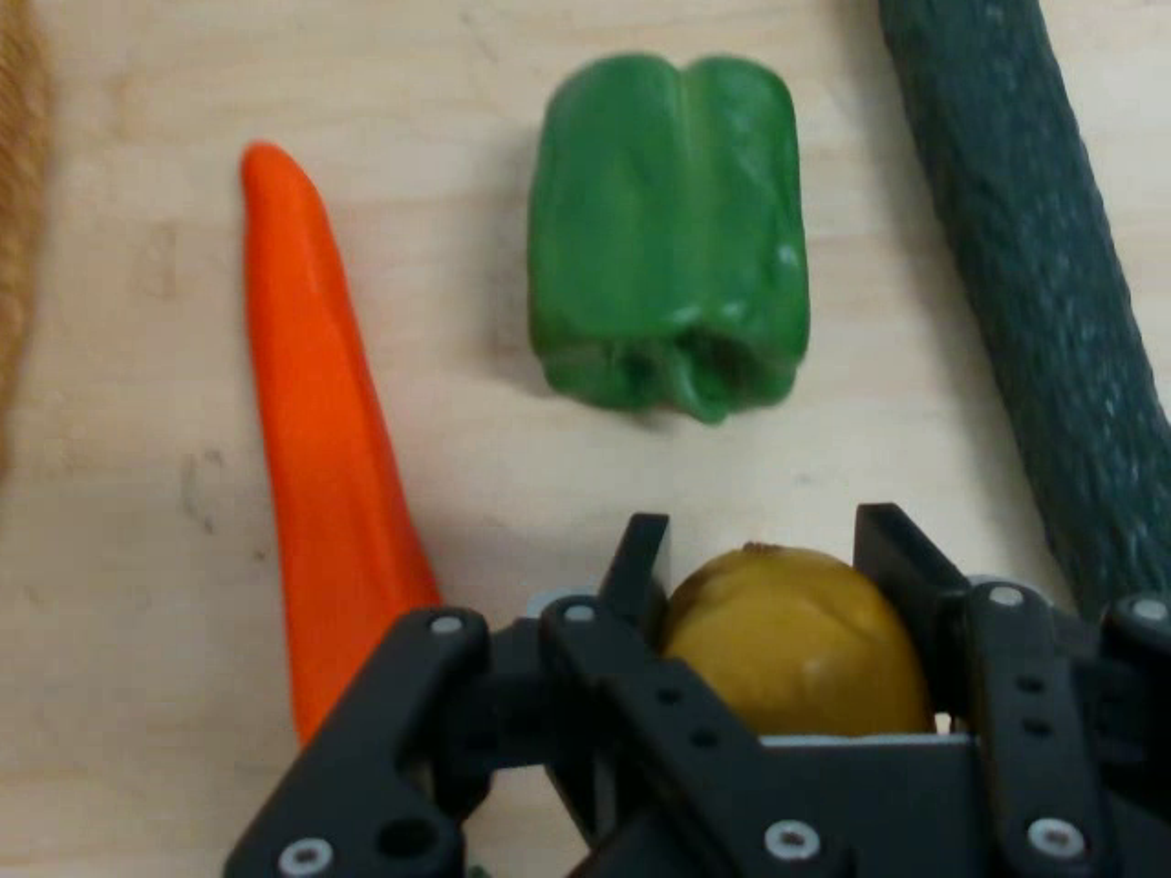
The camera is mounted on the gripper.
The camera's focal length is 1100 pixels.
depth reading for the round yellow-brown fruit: 0.155 m
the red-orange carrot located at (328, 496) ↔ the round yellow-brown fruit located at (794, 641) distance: 0.139 m
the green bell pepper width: 0.064 m
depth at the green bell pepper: 0.246 m
